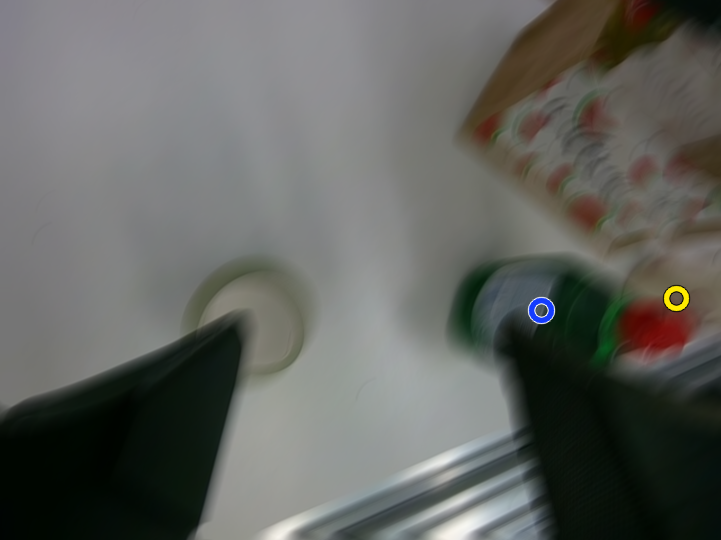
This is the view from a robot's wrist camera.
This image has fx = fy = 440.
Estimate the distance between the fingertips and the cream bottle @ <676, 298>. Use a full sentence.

The cream bottle @ <676, 298> sits 42.3 cm from the gripper's fingertips.

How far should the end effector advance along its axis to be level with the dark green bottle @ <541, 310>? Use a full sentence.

The axial distance from the jaws to the dark green bottle @ <541, 310> is 9.8 cm.

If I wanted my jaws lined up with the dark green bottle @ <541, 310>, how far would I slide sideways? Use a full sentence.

I need to move sideways to line up with the dark green bottle @ <541, 310>, and the move is 12.2 cm right.

